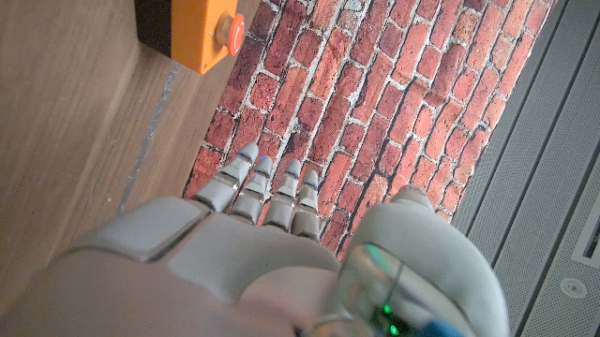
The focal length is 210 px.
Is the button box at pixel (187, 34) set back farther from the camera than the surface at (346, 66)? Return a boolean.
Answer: false
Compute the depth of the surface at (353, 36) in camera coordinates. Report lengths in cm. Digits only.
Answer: 57.7
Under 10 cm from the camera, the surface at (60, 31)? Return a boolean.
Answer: false
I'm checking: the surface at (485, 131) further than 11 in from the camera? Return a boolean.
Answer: true
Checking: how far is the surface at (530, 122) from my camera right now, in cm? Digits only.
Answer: 117.1
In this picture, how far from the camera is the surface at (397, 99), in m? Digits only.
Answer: 0.620
